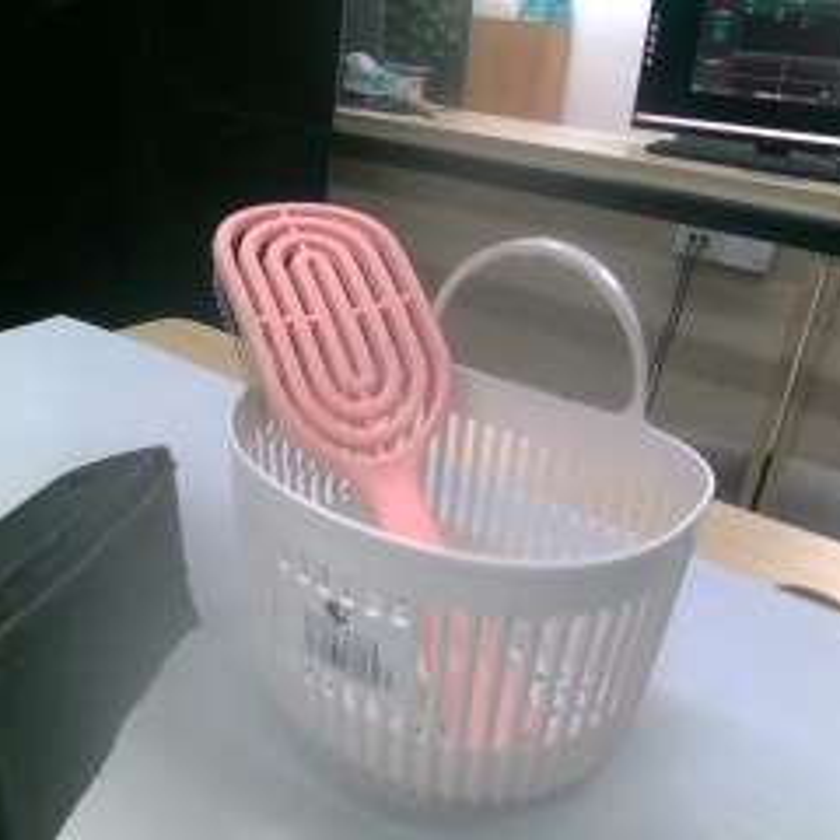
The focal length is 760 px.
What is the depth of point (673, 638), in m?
0.321
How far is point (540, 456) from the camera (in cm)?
29.1
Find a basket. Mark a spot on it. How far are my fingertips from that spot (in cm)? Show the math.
Where the fingertips would meet: pixel (545, 477), depth ≈ 11.2 cm
Basket: pixel (565, 491), depth ≈ 28.9 cm
Ahead = object depth - fingertip depth = 28.9 - 11.2 = 17.7 cm
Right of the fingertips ≈ 2.2 cm
Down from the fingertips ≈ 1.9 cm
Distance = sqrt(ahead^2 + right^2 + down^2) = sqrt(17.7^2 + 2.2^2 + 1.9^2) = 17.9 cm
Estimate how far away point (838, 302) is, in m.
1.329
